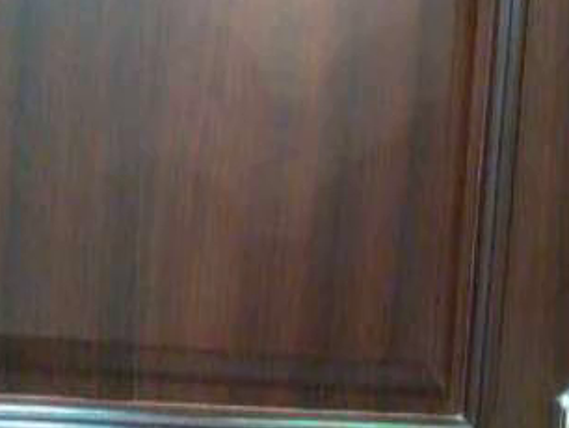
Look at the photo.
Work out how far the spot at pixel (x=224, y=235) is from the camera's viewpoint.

The spot at pixel (x=224, y=235) sits about 15 inches away.

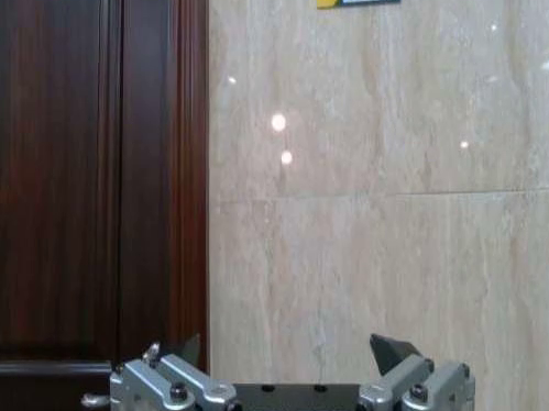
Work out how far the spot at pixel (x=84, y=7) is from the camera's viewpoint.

The spot at pixel (x=84, y=7) sits about 26 inches away.

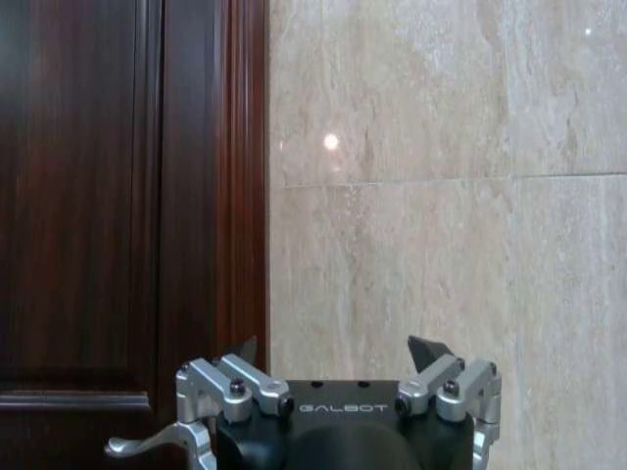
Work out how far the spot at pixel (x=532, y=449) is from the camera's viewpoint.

The spot at pixel (x=532, y=449) sits about 12 inches away.

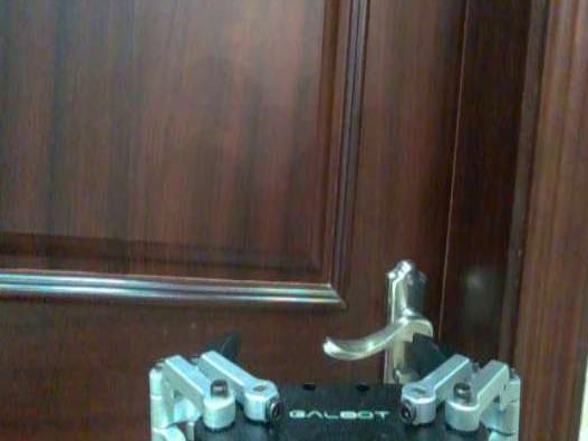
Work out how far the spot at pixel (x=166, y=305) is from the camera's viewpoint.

The spot at pixel (x=166, y=305) sits about 15 inches away.

